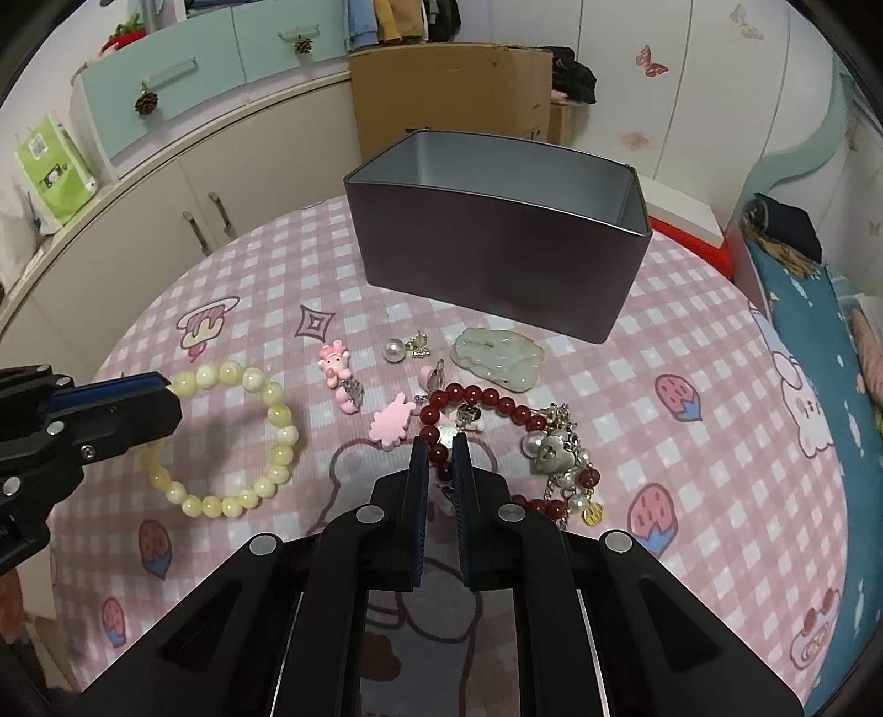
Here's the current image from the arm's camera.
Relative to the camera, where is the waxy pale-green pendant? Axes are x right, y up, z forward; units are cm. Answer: (3.0, 0.4, 15.3)
